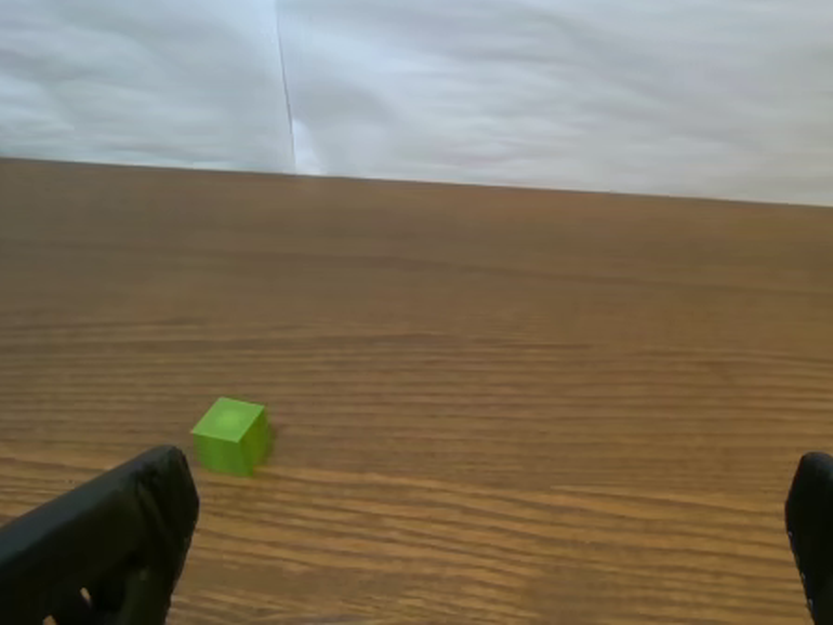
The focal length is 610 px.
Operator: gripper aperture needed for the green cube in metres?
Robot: 0.039
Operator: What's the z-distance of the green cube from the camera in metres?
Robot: 0.297
